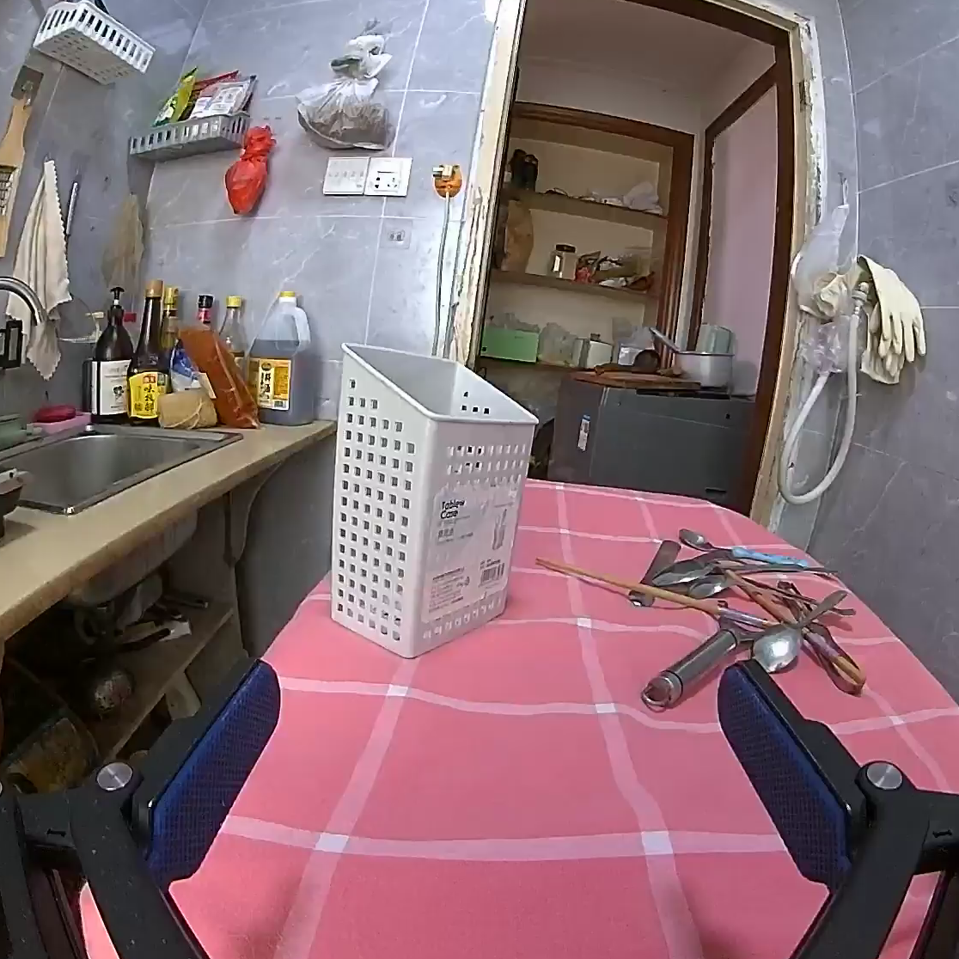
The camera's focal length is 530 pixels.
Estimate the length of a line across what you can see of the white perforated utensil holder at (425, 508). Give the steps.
Real size ≈ 11.8 cm
Edge pixels: (333, 497), (520, 508)
Apparent size = √((520 − 333)² + (508 − 497)²) = 187 px
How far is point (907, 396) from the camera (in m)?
0.76
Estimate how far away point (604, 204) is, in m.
2.02
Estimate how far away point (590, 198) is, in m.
2.02
